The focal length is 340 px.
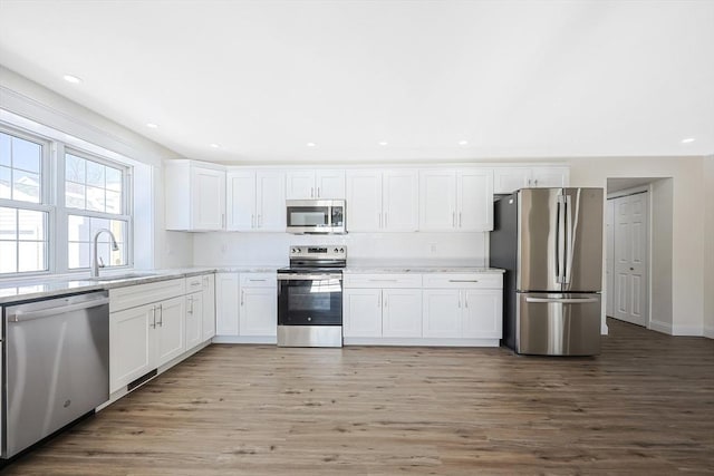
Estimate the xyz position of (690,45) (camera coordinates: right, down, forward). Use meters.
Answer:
(1.98, -1.15, 2.01)

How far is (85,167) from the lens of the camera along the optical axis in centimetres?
333

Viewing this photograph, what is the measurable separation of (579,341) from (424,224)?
84.6 inches

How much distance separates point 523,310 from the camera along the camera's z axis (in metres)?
3.77

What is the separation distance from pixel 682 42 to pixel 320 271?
3.58 meters

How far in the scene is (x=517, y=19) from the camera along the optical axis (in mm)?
1771

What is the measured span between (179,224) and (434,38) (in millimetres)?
3604

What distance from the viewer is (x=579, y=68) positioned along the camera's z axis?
227 centimetres

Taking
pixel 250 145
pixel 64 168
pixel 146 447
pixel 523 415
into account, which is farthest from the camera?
pixel 250 145

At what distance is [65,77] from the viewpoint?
2420mm

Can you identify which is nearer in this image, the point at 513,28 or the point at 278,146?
the point at 513,28

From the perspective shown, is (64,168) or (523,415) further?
(64,168)

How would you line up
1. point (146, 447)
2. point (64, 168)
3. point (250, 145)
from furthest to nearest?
point (250, 145) → point (64, 168) → point (146, 447)

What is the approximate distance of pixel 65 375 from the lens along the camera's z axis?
212 centimetres

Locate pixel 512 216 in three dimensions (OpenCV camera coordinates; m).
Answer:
(1.80, -0.25, 3.92)

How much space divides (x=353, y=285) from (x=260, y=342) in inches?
54.4

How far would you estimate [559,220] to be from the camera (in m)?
3.69

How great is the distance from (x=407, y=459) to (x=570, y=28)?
2.58 meters

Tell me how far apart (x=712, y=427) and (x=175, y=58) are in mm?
4329

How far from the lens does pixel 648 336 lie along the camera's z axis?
4.60m

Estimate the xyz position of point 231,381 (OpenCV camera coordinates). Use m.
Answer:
(-1.13, 1.30, 3.06)

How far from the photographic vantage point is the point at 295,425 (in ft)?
7.63

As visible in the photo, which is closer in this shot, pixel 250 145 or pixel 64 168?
pixel 64 168
